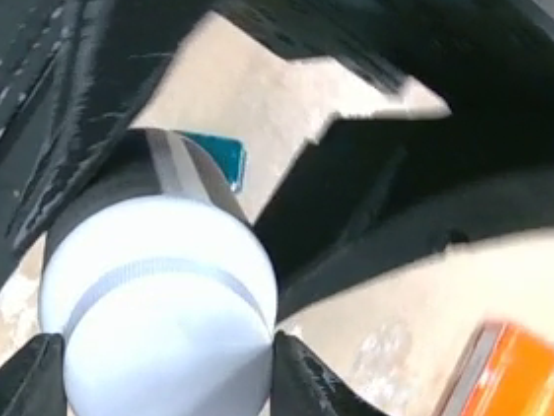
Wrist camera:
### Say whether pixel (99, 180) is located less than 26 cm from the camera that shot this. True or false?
True.

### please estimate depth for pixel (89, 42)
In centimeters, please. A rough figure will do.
14

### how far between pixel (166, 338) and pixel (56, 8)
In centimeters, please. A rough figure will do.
30

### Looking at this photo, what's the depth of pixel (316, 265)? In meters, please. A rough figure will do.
0.18

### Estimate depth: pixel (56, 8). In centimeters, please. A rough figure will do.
39

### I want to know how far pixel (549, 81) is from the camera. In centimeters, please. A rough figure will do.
14

